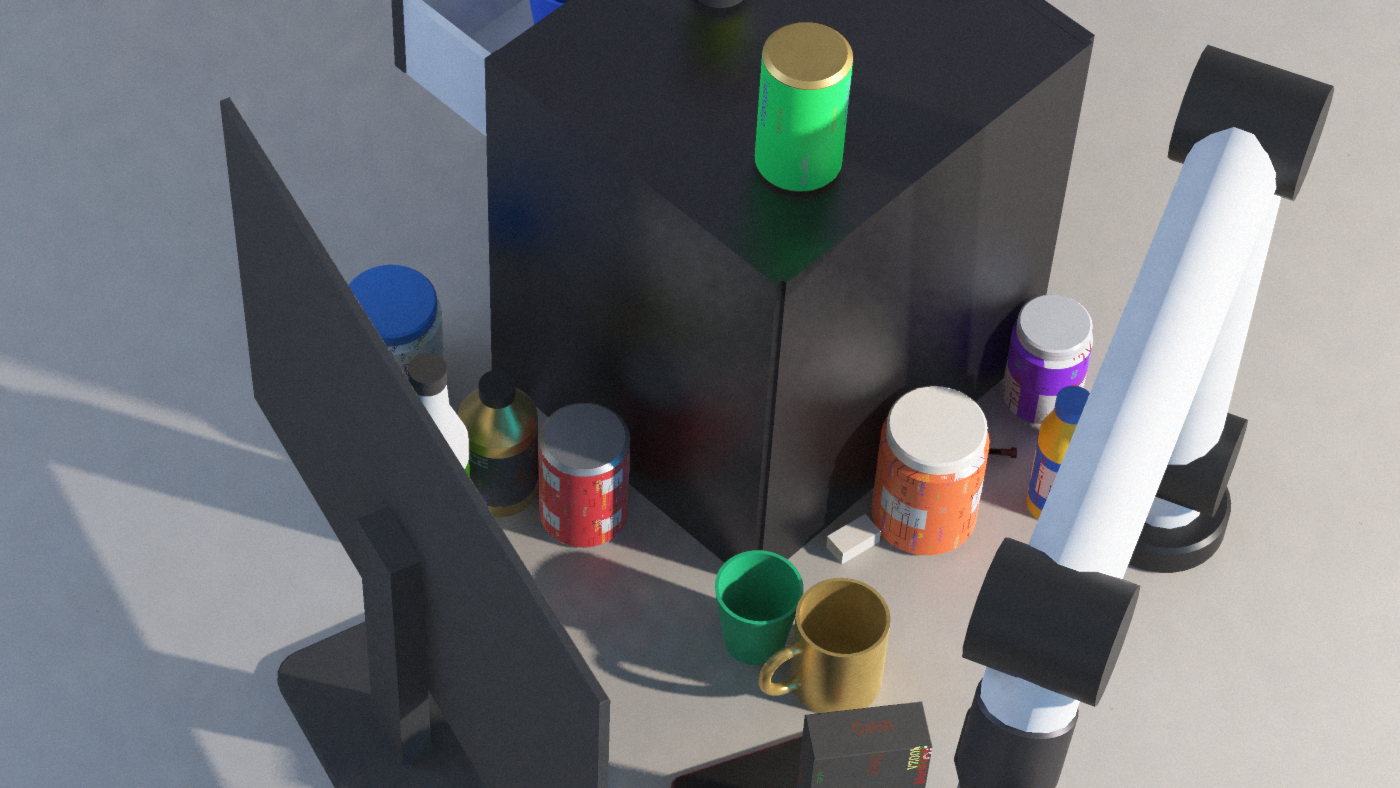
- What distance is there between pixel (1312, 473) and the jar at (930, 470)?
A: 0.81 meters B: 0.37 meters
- B: 0.37 meters
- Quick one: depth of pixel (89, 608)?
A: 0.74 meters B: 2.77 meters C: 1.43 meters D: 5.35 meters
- B: 2.77 meters
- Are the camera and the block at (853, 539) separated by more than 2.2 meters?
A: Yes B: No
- A: Yes
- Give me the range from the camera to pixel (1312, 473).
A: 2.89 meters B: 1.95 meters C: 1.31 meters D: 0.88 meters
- A: 2.89 meters
